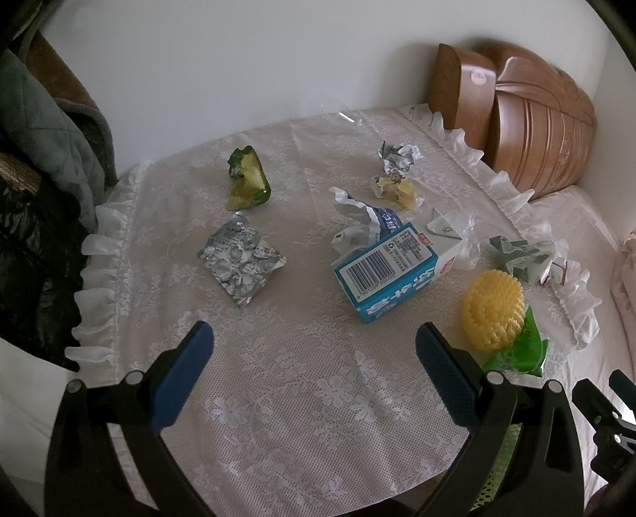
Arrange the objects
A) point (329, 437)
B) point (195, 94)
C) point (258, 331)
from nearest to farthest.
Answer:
1. point (329, 437)
2. point (258, 331)
3. point (195, 94)

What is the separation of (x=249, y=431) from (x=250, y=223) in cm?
24.1

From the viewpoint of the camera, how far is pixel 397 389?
0.652ft

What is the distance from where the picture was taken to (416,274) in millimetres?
182

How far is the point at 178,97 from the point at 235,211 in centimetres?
26.6

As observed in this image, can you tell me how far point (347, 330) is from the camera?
0.765 feet

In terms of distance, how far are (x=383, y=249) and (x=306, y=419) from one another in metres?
0.163

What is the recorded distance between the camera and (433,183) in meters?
0.342

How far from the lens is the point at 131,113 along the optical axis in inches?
12.04

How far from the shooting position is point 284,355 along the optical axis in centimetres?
22.3

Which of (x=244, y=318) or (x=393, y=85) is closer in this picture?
(x=244, y=318)

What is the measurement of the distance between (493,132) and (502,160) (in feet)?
0.280

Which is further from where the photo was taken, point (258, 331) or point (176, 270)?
point (176, 270)

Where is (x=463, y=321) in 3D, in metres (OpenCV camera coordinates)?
(0.139, 0.060, 0.204)

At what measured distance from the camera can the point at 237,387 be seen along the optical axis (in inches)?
8.09

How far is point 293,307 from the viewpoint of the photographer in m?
0.248

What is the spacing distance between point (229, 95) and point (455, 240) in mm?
437

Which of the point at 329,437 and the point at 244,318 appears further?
the point at 244,318

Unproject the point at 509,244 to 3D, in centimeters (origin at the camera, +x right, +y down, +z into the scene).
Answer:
(23.8, -1.7, 24.4)

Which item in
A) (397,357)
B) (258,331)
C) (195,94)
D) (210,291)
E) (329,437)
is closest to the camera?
(329,437)

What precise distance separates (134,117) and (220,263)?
35.6cm

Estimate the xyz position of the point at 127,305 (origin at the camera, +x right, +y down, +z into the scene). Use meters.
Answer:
(-0.244, 0.061, 0.248)

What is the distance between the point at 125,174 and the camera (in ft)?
1.258
